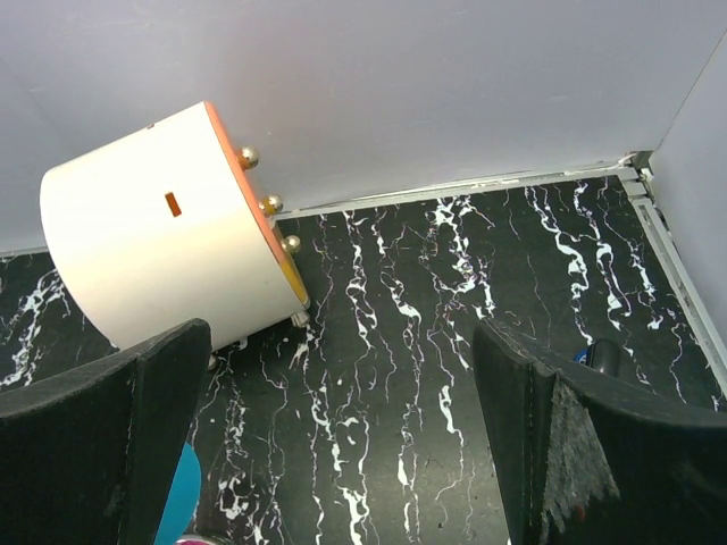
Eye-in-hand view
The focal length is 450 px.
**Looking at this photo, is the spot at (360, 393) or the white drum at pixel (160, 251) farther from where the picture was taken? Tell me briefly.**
the spot at (360, 393)

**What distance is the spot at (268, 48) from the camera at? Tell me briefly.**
0.484 m, roughly.

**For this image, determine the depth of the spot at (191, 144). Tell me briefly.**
About 0.387 m.

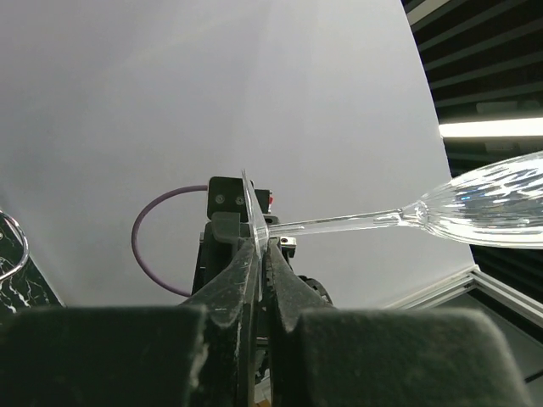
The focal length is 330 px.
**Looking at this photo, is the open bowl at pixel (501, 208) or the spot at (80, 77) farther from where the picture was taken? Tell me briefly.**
the spot at (80, 77)

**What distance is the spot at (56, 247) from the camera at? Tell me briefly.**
0.756 m, roughly.

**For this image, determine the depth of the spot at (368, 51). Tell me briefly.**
About 0.703 m.

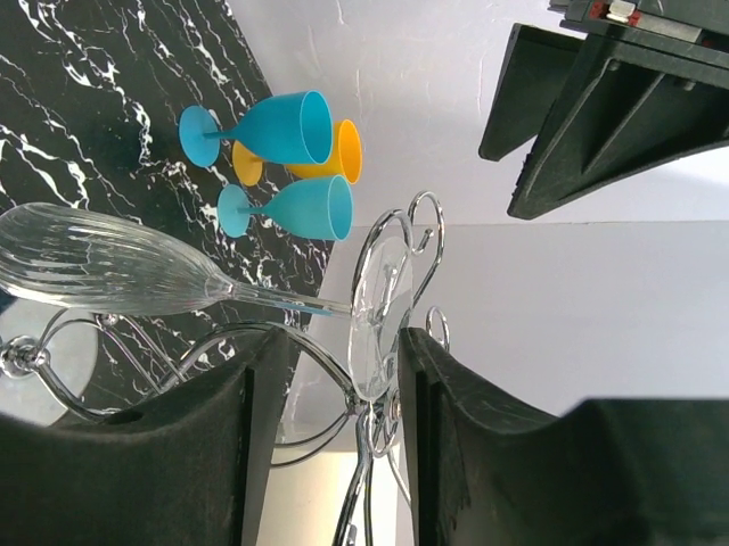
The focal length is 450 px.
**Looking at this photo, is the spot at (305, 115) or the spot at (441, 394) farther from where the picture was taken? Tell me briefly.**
the spot at (305, 115)

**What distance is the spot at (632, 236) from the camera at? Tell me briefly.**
0.830 m, roughly.

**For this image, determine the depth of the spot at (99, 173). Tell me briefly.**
About 0.431 m.

